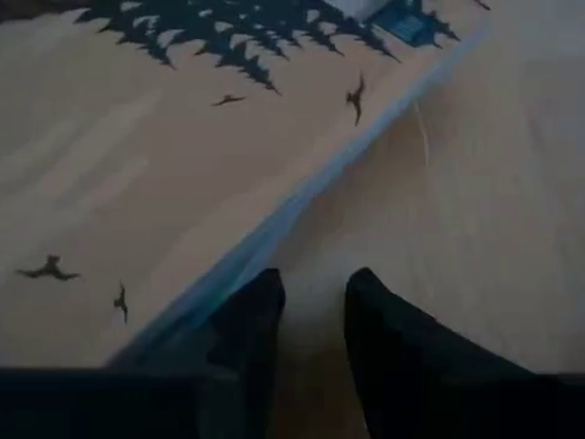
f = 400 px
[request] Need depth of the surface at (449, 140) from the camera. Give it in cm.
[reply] around 12.2 centimeters
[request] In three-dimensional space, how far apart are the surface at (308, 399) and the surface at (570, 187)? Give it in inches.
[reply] around 3.7 inches
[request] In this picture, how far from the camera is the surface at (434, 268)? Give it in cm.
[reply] around 10.8 centimeters
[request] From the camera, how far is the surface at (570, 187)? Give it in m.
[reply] around 0.115 meters
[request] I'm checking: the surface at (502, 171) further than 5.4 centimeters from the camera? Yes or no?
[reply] yes
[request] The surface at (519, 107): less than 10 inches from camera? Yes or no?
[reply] yes
